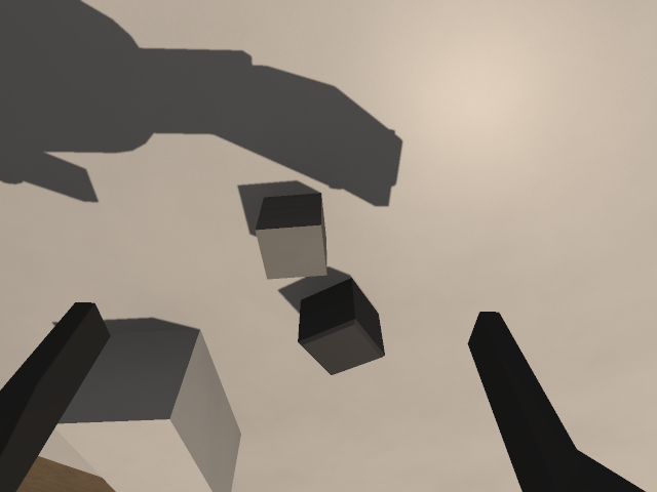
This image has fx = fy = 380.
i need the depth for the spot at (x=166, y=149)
126 mm.
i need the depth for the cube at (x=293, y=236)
122 mm.
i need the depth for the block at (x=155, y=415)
146 mm.
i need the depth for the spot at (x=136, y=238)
148 mm.
